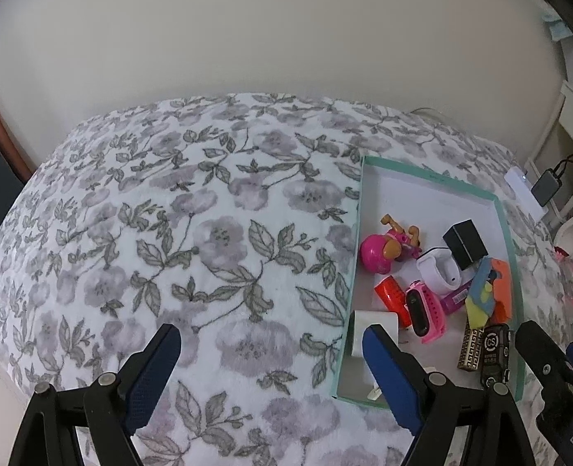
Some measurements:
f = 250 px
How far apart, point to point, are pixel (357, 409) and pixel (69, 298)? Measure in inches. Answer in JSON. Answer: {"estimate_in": 14.9}
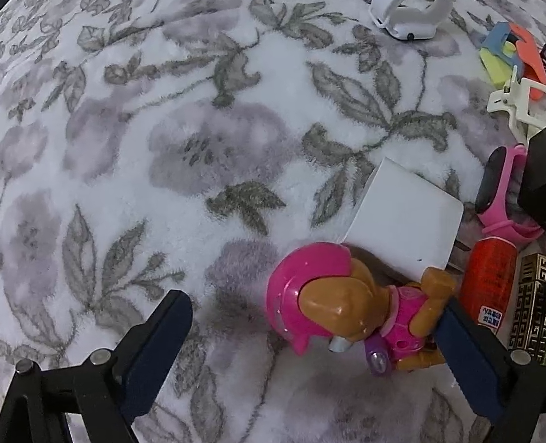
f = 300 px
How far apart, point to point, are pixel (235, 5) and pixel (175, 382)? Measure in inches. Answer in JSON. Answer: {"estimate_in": 9.4}
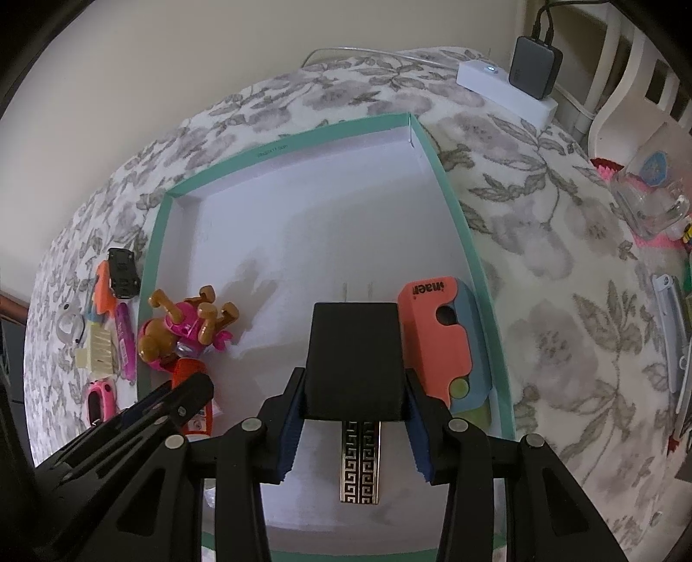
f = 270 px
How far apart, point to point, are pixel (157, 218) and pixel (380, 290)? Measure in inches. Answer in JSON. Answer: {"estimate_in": 8.1}
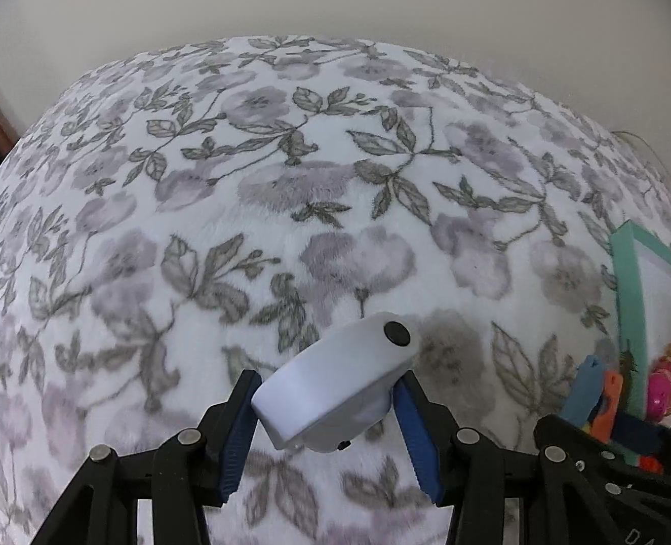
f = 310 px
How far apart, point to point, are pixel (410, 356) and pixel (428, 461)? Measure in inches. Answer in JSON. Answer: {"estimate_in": 1.3}
